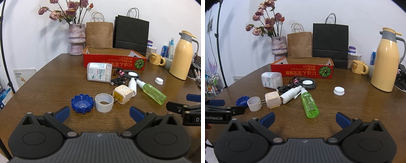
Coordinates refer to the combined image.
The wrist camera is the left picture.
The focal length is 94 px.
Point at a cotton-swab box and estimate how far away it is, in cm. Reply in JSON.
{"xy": [99, 72], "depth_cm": 31.3}
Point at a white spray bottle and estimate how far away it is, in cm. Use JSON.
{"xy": [133, 85], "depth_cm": 27.8}
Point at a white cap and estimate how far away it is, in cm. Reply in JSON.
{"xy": [159, 81], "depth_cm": 35.1}
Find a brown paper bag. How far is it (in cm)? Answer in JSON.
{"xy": [99, 34], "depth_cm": 63.6}
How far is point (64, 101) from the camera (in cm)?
23.8
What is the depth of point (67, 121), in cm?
18.5
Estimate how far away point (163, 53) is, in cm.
71.8
